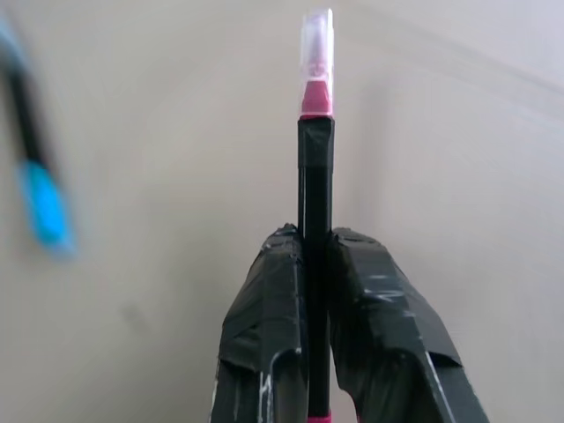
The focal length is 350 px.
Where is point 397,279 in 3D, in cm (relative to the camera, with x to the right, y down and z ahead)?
(2.3, 1.3, 6.7)

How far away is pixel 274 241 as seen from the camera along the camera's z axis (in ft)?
0.283

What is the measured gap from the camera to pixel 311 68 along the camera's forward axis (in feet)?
0.326

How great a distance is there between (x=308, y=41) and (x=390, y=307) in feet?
0.262

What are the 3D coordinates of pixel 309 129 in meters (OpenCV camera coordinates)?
(0.009, -0.022, 0.092)

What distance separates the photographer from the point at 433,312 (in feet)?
0.204

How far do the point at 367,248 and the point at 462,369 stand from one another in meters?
0.029

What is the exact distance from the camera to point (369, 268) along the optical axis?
0.227 feet

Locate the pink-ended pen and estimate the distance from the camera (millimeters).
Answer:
[315, 167], 92 millimeters

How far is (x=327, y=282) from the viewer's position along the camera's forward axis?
0.284 ft

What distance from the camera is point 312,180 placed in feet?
0.300

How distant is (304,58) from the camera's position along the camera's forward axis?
0.334ft

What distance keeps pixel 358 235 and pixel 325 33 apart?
6.1 centimetres

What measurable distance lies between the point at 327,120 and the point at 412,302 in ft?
0.170

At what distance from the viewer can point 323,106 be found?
0.307 feet
